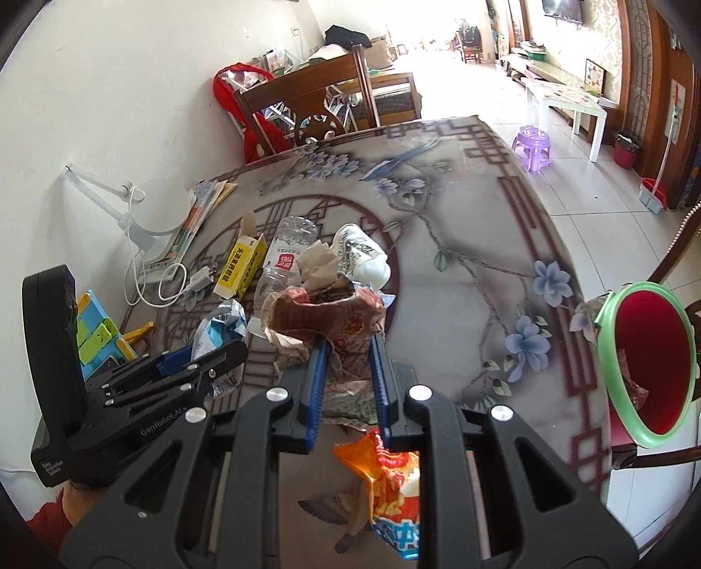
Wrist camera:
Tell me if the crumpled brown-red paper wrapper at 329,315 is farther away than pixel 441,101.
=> No.
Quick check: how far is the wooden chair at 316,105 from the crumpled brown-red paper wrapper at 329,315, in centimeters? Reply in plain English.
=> The wooden chair at 316,105 and the crumpled brown-red paper wrapper at 329,315 are 80.2 cm apart.
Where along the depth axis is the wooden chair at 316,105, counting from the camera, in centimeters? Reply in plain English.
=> The camera sees the wooden chair at 316,105 at a depth of 68.6 cm.
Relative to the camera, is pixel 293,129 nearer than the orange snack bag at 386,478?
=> No.
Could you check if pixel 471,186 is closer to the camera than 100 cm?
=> Yes.
